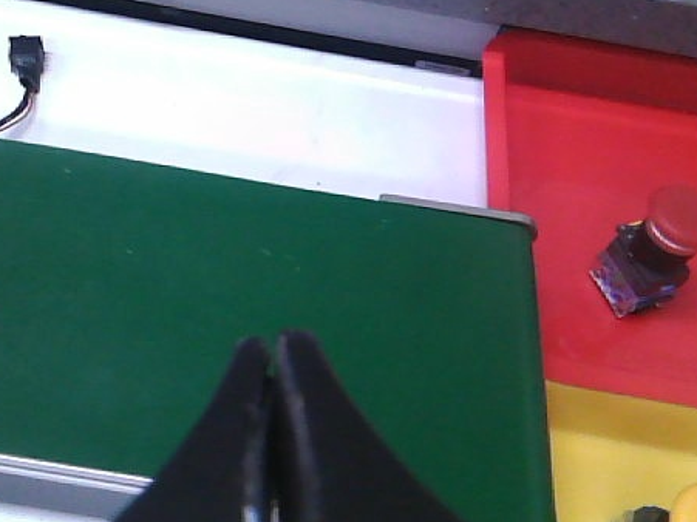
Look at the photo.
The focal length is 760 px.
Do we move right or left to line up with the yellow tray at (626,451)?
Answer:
Right
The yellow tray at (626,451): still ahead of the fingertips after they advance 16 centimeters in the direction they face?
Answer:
Yes
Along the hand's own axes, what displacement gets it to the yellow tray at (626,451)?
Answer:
Right: 17.2 centimeters, down: 18.5 centimeters and forward: 21.3 centimeters
